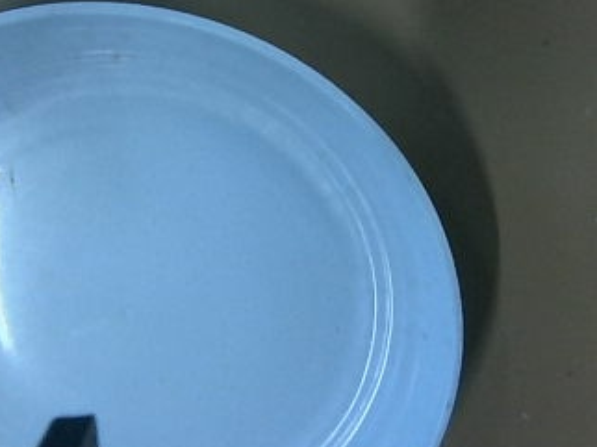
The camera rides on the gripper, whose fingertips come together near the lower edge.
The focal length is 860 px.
Measured only along the gripper's pointing direction, how far away from the fingertips is the white plate at (117,212)?
Close to 10.2 centimeters.

In the camera on the hand, the white plate at (117,212) is how much up or down from the gripper center line?
Move 1.8 centimeters up.

Say whether the arm needs to shift left or right to align with the white plate at (117,212).
Pretty sure it's left.

